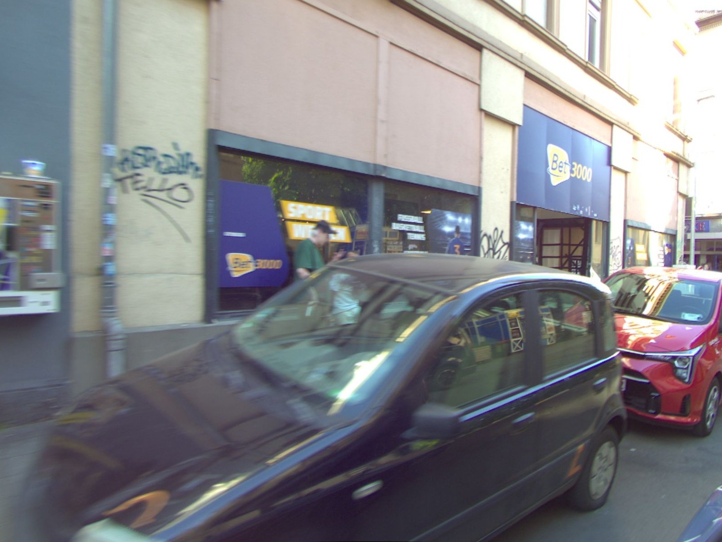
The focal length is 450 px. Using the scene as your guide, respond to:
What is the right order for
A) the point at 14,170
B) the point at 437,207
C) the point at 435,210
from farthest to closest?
the point at 437,207 > the point at 435,210 > the point at 14,170

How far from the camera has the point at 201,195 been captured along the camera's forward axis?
467 centimetres

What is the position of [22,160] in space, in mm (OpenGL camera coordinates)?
(-2700, 853, -3643)

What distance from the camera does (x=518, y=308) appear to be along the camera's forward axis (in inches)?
129

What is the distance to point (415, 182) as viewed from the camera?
6628 mm

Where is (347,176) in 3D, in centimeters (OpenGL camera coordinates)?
(-20, 134, -656)

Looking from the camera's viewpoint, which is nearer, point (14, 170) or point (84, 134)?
point (14, 170)

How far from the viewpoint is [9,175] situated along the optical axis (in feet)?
11.3

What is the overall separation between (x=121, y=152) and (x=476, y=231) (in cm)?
550

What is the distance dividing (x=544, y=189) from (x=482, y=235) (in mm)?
2360

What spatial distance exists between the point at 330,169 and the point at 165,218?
2098 mm

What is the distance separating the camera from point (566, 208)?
31.6 feet

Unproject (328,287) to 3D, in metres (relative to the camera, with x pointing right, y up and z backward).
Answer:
(-0.18, -0.09, -2.47)

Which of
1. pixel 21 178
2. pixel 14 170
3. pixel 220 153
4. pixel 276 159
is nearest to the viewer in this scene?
pixel 21 178

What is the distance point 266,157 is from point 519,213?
5831mm

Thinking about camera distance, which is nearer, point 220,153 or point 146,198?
point 146,198

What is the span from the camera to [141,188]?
14.1ft

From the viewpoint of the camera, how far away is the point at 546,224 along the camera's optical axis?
11727mm

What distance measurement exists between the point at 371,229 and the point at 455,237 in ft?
6.13

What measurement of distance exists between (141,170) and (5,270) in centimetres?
140

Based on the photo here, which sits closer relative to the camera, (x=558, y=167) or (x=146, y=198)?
(x=146, y=198)

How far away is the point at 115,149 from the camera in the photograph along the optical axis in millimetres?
4103

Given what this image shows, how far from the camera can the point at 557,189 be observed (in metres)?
9.40
